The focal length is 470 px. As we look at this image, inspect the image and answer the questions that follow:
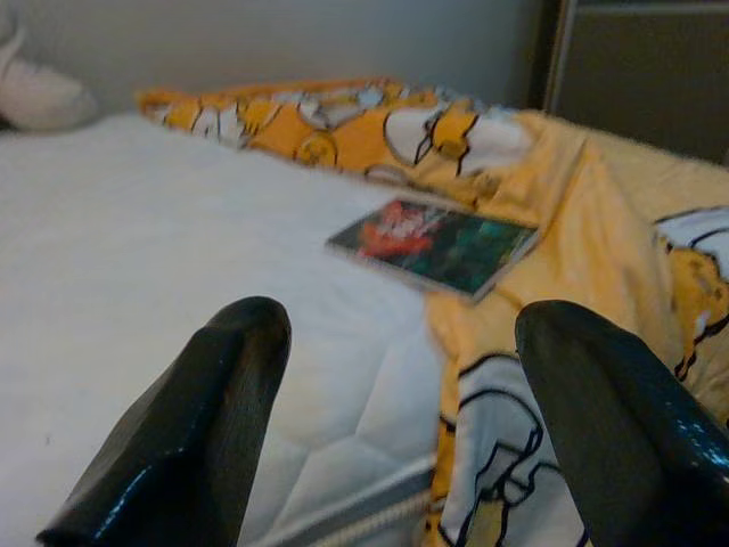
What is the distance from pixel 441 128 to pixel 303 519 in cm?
53.0

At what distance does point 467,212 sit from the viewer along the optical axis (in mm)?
574

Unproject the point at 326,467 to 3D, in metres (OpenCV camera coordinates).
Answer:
(-0.032, 0.146, 0.356)

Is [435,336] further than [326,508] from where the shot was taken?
Yes

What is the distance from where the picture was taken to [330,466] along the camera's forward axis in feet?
1.171

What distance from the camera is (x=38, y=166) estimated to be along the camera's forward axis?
894 millimetres

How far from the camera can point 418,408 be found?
386mm

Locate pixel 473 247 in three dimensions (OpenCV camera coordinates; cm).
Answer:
(11.2, -3.0, 50.4)

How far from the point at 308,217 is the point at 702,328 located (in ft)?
1.574

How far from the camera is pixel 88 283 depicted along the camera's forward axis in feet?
1.722

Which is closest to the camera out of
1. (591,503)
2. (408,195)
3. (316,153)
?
(591,503)

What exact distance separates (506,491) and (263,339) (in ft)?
1.230

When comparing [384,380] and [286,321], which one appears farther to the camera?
[384,380]

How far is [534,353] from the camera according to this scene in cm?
9.9

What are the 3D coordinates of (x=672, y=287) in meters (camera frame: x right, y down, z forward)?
(0.322, 0.012, 0.496)

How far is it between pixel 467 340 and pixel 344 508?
16.8cm

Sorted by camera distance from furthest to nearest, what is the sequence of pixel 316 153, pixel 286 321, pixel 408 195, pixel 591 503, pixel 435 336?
pixel 316 153
pixel 408 195
pixel 435 336
pixel 286 321
pixel 591 503

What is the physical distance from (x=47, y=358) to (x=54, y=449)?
111 millimetres

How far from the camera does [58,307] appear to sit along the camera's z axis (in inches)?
19.13

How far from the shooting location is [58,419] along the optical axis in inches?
14.17

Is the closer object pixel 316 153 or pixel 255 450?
pixel 255 450

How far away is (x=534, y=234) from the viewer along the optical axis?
511mm
